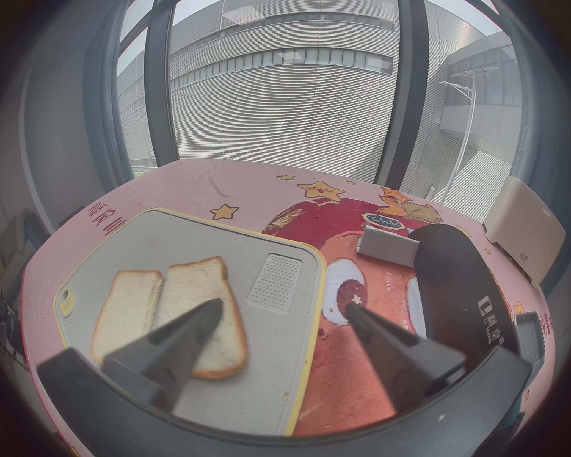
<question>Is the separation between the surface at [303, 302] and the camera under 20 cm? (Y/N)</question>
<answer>Y</answer>
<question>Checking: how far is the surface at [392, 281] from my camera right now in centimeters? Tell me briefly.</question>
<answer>That's 12.2 cm.</answer>
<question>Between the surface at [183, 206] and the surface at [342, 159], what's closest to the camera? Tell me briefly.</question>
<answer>I'd say the surface at [183, 206].</answer>
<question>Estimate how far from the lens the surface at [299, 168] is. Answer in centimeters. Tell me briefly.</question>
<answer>Estimated at 35.9 cm.</answer>
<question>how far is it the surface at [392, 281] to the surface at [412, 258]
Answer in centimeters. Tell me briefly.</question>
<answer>Around 3.4 cm.</answer>
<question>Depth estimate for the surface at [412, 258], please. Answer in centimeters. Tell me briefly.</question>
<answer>12.8 cm from the camera.</answer>
